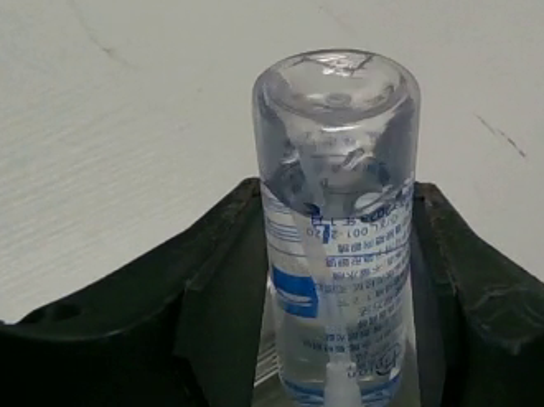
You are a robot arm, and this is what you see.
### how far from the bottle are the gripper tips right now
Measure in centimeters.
2.8 centimeters

